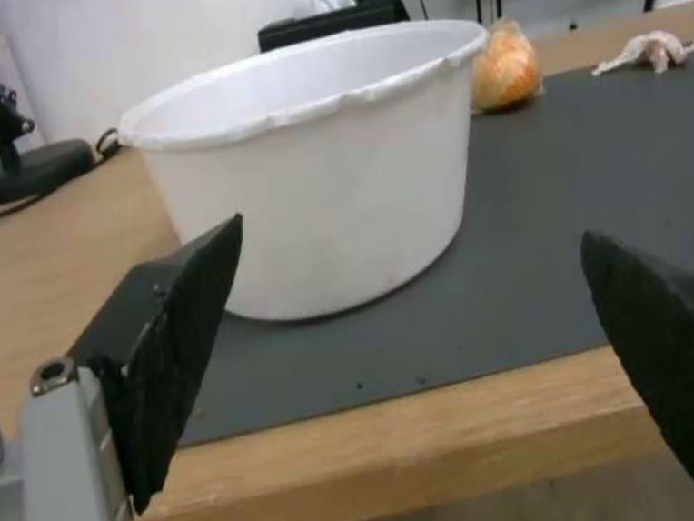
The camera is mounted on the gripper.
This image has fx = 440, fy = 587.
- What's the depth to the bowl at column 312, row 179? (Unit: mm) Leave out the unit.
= 205
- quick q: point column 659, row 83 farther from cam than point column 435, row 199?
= yes
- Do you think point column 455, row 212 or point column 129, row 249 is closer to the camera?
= point column 455, row 212
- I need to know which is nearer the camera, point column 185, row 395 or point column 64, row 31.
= point column 185, row 395
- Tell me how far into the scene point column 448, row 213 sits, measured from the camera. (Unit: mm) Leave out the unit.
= 257
